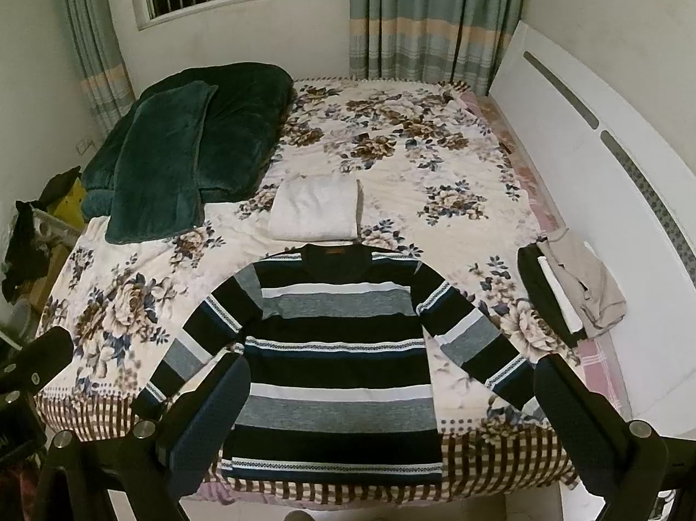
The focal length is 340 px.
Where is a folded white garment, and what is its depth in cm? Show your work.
Position in the image: (318, 210)
Edges: (272, 206), (360, 210)
Span in the image = √((360 - 272)² + (210 - 206)²) = 88 px
Physical span ≈ 25.4 cm
Distance from the camera = focal length × physical span / span in the image = 340 × 25.4 / 88 = 98.1 cm
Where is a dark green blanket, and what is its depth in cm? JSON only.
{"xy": [186, 149], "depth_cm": 92.3}
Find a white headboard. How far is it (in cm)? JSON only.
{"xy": [642, 226], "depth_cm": 71.1}
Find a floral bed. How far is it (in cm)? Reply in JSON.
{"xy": [428, 182], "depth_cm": 107.1}
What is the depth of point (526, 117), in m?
1.302
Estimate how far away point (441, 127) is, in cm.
127.6
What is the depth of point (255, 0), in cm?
127.1
